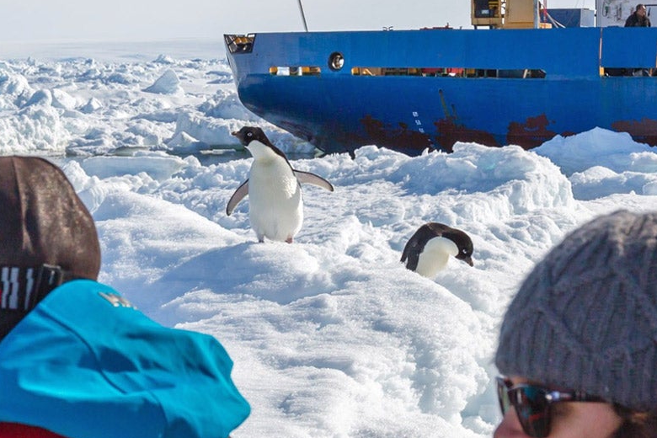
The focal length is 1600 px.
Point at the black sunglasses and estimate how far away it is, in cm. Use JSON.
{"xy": [535, 403], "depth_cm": 179.6}
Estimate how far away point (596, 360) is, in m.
1.751
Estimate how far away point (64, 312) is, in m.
1.745
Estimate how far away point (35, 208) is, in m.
1.819
